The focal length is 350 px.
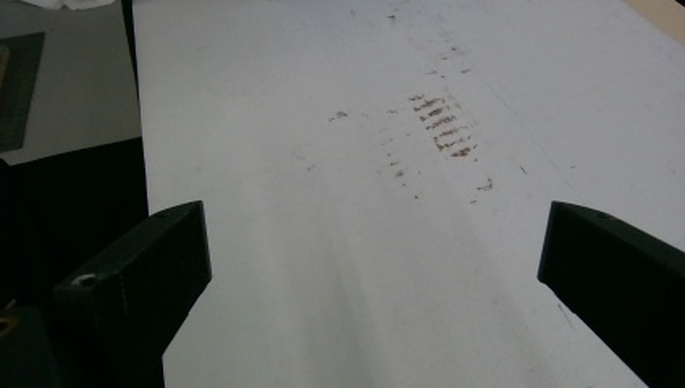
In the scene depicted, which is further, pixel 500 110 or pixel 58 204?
pixel 58 204

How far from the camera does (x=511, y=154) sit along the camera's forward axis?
0.903 ft

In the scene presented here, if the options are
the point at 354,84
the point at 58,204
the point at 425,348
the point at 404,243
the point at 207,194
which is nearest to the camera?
the point at 425,348

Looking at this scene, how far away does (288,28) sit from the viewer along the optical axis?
14.08 inches

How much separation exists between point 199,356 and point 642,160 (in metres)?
0.344

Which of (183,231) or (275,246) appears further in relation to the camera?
(275,246)

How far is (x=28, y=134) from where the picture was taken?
112.5 centimetres

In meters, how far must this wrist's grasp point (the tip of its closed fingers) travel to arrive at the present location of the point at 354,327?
0.126

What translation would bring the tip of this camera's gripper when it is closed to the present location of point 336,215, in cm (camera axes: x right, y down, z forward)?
(-1.3, 0.9, 14.0)

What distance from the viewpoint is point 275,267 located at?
9.20 inches

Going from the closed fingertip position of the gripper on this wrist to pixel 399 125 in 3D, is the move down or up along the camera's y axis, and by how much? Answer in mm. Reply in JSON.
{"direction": "up", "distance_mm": 63}

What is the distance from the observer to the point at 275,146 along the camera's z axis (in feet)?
0.930

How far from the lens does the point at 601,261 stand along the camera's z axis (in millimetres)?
78

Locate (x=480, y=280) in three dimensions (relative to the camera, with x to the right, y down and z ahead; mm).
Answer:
(89, 56, 226)

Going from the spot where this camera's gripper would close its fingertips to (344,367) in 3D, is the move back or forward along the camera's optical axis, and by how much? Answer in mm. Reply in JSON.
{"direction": "forward", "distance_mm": 90}

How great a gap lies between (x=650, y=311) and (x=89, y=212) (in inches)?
17.79

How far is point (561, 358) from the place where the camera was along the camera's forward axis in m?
0.202

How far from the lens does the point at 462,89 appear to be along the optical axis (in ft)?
1.020

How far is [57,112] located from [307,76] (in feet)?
4.167

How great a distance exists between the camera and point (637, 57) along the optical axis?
1.071 feet

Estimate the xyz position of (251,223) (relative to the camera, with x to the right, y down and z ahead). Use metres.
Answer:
(-0.065, 0.022, 0.250)

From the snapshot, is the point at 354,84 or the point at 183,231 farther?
the point at 354,84

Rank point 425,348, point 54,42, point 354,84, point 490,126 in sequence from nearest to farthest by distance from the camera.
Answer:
point 425,348
point 490,126
point 354,84
point 54,42

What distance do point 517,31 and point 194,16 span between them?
1.096ft

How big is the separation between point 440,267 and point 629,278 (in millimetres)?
162

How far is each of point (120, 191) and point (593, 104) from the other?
1.589 ft

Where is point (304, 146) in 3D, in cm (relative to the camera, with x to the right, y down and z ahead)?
(-3.0, -3.8, 28.3)
